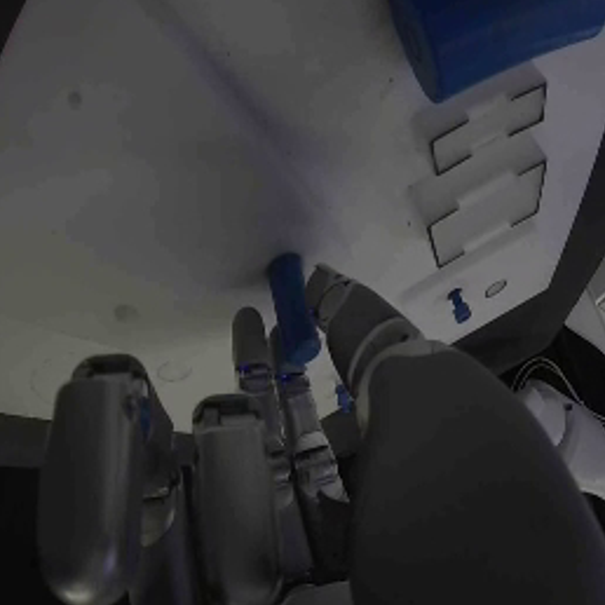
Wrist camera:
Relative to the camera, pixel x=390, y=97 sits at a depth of 11 centimeters.
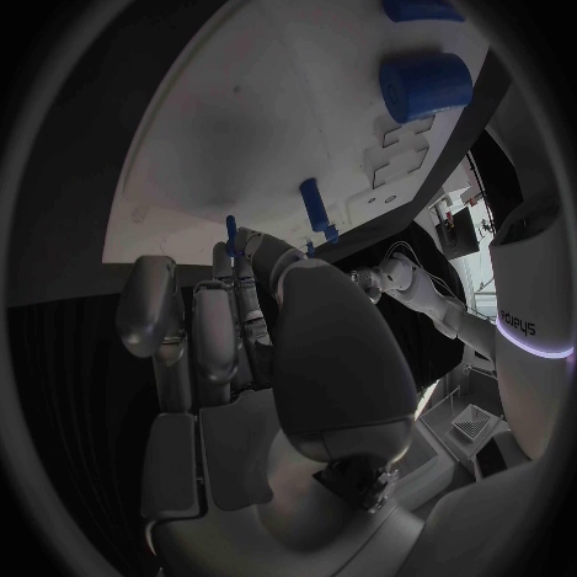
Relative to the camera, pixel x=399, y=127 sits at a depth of 9 centimeters.
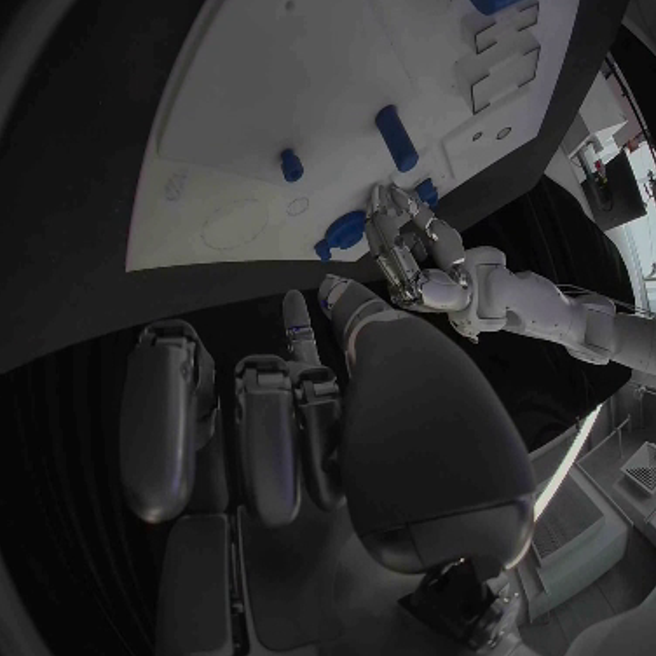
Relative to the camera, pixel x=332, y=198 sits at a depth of 23 centimeters.
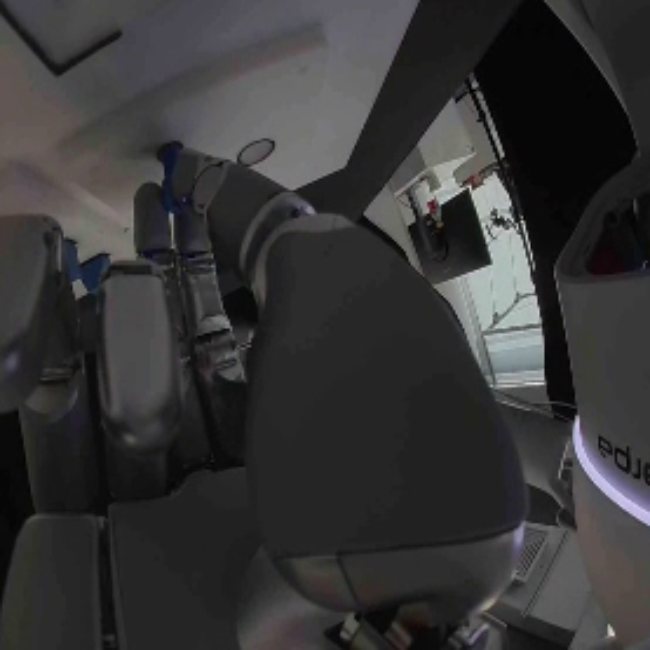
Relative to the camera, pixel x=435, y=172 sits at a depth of 154 centimeters.
